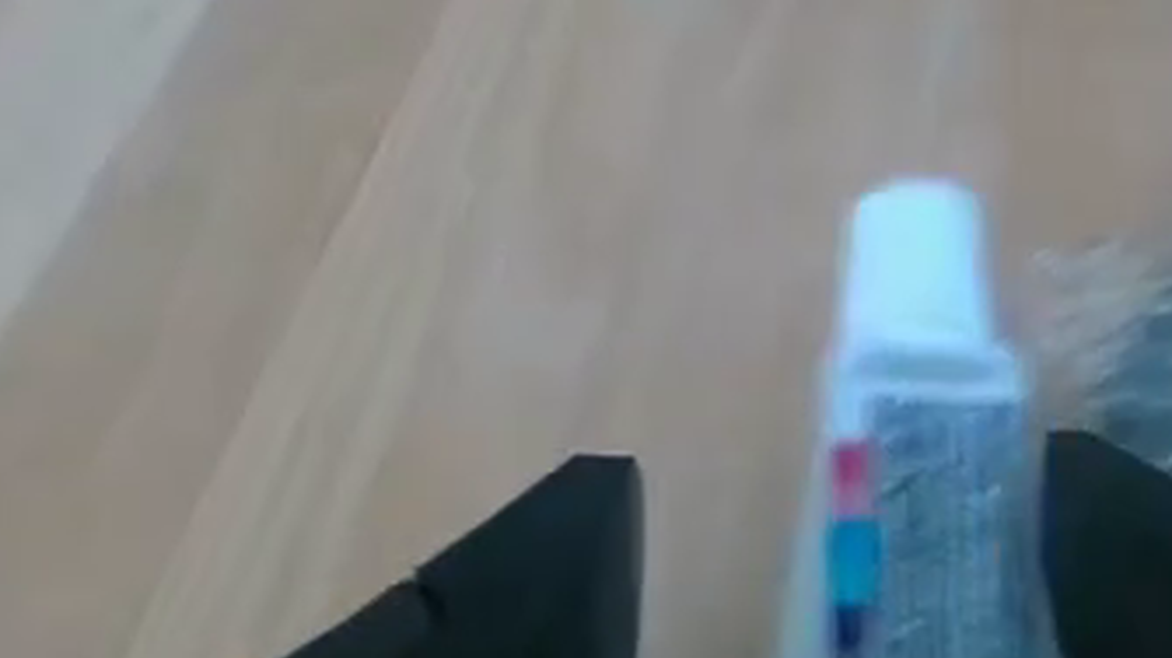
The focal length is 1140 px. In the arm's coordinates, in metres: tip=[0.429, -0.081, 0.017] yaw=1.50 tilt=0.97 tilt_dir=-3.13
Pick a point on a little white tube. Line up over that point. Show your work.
Little white tube: pixel (925, 505)
Where the gripper would land: (834, 474)
Error right in the image ≈ 0.007 m
Error up in the image ≈ -0.004 m
Image right, in the arm's axes = (cos(yaw), sin(yaw)) = (cos(1.50), sin(1.50)) = (0.071, 0.997)
Image up, in the arm's axes = (-sin(yaw), cos(yaw)) = (-0.997, 0.071)
Move = error right × image right + error up × image up = 0.007 × (0.071, 0.997) + (-0.004) × (-0.997, 0.071) = (0.004, 0.007) m
New position = tip + move = (0.429, -0.081) + (0.004, 0.007) = (0.433, -0.074) m
Length of the move = √(0.004² + 0.007²) = 0.008 m
Lined up to begin with (within 0.02 m)? 0.008 < 0.02, so yes
